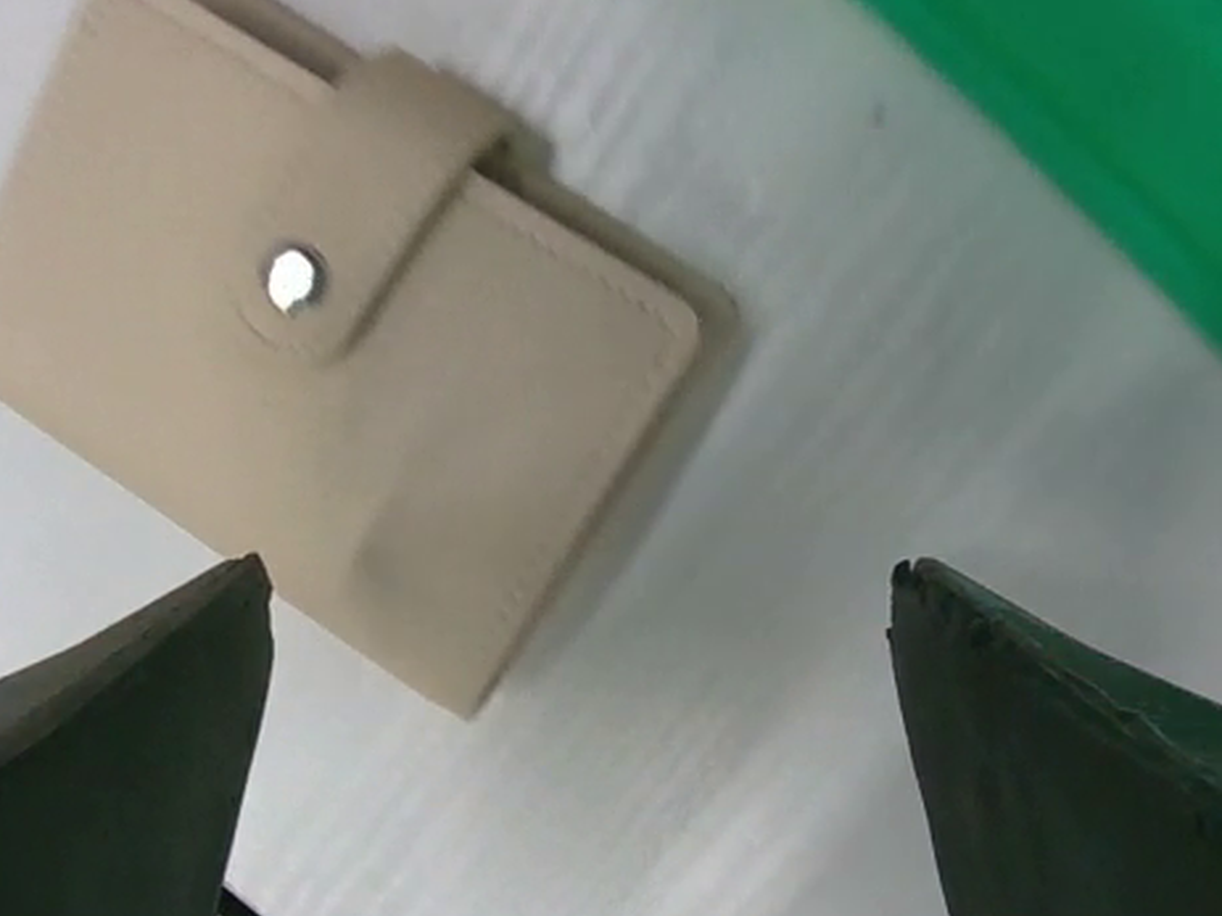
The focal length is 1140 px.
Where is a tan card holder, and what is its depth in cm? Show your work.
Position in the image: (357, 357)
Edge pixels: (32, 114), (607, 498)
Size in the image = √((607 - 32)² + (498 - 114)²) = 691 px
Actual size ≈ 10.5 cm
Distance = focal length · actual size / size in the image = 1140 · 10.5 / 691 = 17.3 cm
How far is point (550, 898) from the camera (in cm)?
19.3
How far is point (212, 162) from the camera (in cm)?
16.8
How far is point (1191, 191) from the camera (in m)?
0.122
